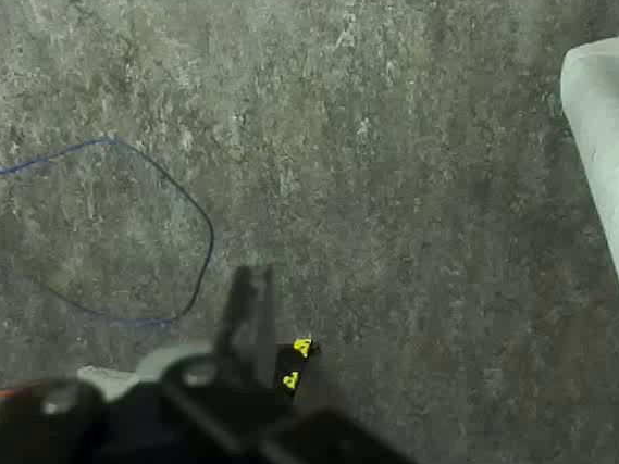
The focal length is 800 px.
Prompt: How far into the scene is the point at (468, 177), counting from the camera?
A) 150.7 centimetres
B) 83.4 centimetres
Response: A

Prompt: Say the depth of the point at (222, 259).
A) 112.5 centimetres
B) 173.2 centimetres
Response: B

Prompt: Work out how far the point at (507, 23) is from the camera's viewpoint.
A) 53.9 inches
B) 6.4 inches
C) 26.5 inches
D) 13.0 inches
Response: A

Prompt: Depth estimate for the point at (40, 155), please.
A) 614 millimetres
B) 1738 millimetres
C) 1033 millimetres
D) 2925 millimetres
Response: B

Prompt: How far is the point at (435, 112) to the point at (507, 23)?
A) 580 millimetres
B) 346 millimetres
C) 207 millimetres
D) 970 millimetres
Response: C

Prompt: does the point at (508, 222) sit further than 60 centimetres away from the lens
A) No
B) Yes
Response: B

